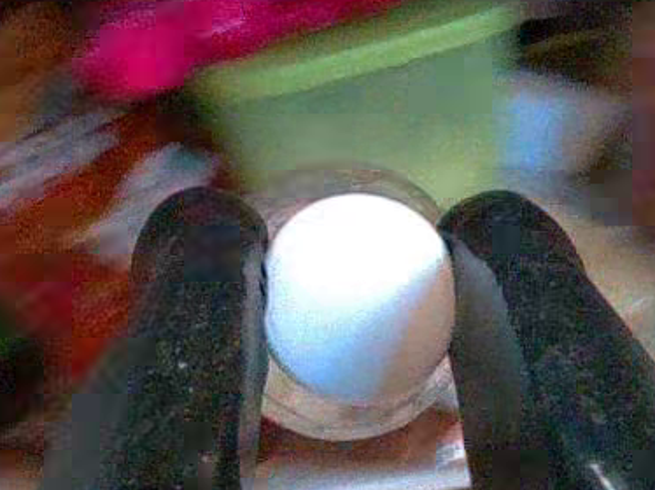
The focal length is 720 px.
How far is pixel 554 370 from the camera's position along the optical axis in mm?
65

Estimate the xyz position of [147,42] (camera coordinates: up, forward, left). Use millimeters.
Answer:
(69, 237, 61)

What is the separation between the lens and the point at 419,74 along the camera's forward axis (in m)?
0.22

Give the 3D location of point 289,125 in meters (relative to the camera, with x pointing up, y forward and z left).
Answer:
(0.037, 0.216, 0.012)

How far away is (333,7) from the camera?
0.25 meters

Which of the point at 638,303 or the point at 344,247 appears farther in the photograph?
the point at 638,303

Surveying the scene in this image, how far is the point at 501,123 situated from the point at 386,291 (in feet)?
0.50

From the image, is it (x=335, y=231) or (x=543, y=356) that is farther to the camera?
(x=335, y=231)

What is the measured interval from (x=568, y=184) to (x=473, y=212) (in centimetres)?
20.6

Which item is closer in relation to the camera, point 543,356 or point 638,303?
point 543,356

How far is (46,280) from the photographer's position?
0.22m

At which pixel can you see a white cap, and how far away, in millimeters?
(356,301), 90 millimeters

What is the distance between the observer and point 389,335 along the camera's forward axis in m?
0.09

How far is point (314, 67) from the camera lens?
210 mm

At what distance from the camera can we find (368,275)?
91 mm

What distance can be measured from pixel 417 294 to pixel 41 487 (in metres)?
0.05

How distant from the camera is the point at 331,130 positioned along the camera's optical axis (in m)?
0.22
